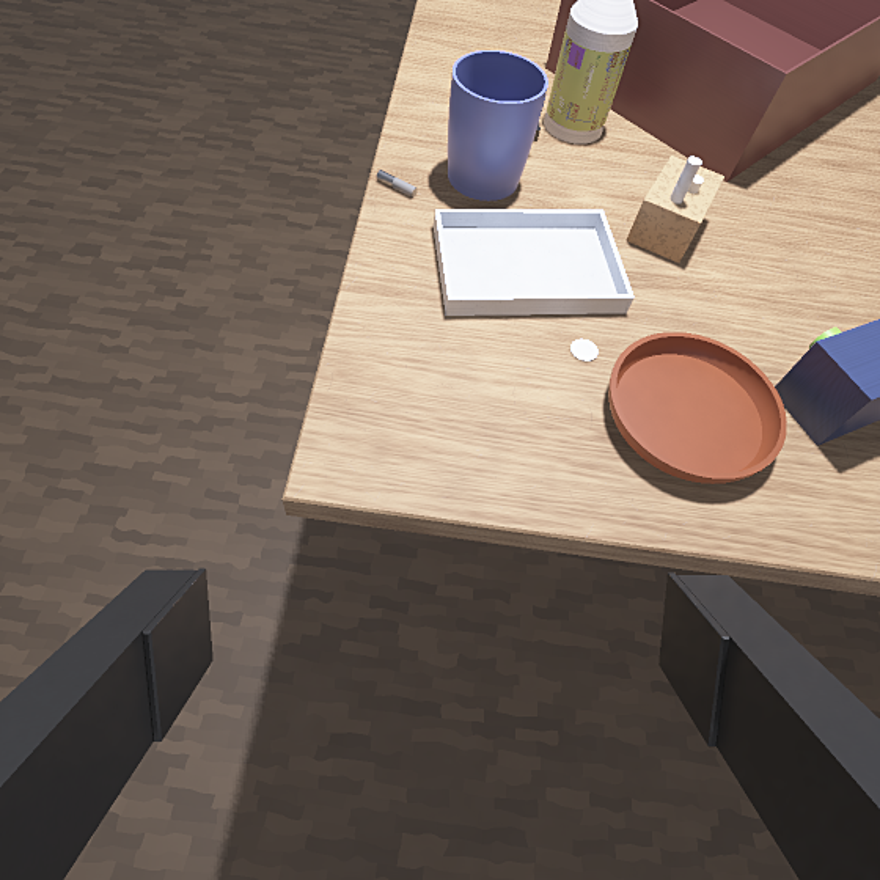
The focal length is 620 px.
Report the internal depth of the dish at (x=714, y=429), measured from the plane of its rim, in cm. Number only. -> 1.8
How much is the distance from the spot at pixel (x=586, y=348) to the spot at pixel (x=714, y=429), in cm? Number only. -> 12.4
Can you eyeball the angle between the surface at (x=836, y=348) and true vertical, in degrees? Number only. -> 89
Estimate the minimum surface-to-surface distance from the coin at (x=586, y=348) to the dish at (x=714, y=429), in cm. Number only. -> 2.2
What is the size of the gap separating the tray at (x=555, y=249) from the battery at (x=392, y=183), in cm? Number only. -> 4.3
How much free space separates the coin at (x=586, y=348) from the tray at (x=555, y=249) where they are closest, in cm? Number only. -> 3.1
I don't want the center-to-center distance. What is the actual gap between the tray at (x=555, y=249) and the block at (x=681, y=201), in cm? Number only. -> 2.5
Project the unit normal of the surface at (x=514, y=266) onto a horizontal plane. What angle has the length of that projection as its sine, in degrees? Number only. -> 0
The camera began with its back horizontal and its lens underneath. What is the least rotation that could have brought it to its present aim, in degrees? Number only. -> 32
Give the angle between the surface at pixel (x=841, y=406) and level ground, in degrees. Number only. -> 90
